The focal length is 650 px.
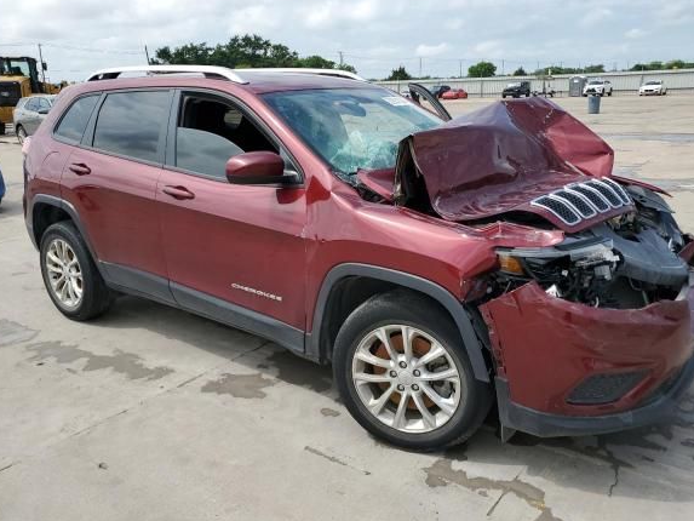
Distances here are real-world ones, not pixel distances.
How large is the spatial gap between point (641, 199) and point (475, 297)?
1.52 meters

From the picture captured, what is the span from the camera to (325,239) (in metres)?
3.10

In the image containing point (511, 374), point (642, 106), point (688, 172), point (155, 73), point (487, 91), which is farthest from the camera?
point (487, 91)

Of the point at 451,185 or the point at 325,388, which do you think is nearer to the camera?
the point at 451,185

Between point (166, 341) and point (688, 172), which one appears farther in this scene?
point (688, 172)

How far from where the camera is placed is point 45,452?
10.3 feet

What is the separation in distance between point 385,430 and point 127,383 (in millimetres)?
1673

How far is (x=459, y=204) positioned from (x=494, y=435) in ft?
3.82

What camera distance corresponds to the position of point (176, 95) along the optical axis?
390 centimetres

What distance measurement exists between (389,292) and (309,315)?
495 millimetres

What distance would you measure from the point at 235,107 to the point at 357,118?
2.31 feet

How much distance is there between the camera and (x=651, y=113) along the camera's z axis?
28.6 m

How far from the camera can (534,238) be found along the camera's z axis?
8.60ft

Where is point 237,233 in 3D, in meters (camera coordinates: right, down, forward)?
(-0.58, -0.15, 3.47)

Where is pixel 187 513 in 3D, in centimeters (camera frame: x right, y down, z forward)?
(-66, 104, 269)

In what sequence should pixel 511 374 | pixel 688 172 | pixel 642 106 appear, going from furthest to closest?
pixel 642 106 > pixel 688 172 > pixel 511 374

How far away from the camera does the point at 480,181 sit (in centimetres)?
320

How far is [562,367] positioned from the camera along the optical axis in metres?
2.54

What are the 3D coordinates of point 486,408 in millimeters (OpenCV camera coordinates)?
(606, 646, 2825)

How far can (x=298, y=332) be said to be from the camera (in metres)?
3.36

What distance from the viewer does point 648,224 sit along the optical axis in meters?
3.36

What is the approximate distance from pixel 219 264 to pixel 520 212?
5.56ft

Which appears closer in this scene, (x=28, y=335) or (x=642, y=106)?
(x=28, y=335)
